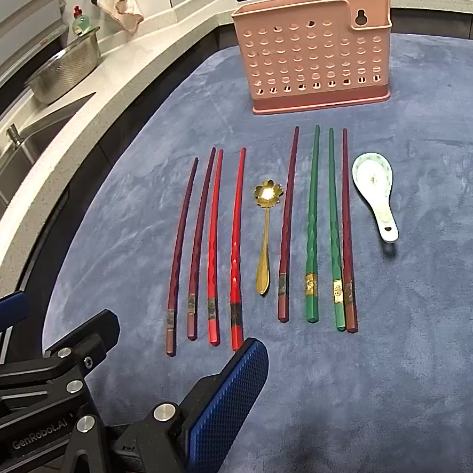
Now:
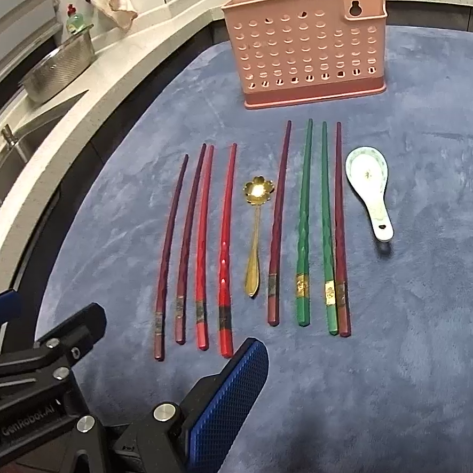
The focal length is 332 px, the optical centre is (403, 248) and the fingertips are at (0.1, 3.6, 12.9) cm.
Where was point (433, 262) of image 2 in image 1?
[434, 264]
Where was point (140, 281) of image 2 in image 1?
[150, 280]
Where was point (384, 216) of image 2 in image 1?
[389, 218]
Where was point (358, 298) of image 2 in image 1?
[364, 296]
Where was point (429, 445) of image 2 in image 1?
[431, 436]
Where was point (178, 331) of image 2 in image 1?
[190, 327]
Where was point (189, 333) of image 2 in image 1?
[201, 329]
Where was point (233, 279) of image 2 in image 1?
[243, 278]
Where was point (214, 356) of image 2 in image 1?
[225, 352]
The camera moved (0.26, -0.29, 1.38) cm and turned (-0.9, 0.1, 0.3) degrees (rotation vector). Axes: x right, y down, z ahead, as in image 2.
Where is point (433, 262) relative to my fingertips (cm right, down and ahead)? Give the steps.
In image 1: (434, 264)
Lens distortion: small
With the camera's turn undone = (434, 264) rotated by (0.9, -0.1, -0.3) degrees = (433, 259)
Disparity in y = 259 - 262 = -3 px, too small to triangulate
Estimated depth ~ 25.8 cm
Right of the camera = (x - centre x) * depth / focal length = (433 - 403) * 25.8 / 332 = 2.3 cm
Down from the camera = (y - centre y) * depth / focal length = (262 - 248) * 25.8 / 332 = 1.1 cm
Offset = (right, down, depth) - fingertips = (2.3, 1.1, 25.8) - (0.1, 3.6, 12.9) = (2.2, -2.5, 12.9) cm
Between the fingers? no
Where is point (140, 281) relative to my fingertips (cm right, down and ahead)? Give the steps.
In image 1: (150, 280)
Lens distortion: too large to triangulate
Estimated depth ~ 23.3 cm
Right of the camera ~ -24.3 cm
Down from the camera ~ 3.0 cm
Offset = (right, down, depth) - fingertips = (-24.3, 3.0, 23.3) - (0.1, 3.6, 12.9) = (-24.4, -0.6, 10.4) cm
Between the fingers? no
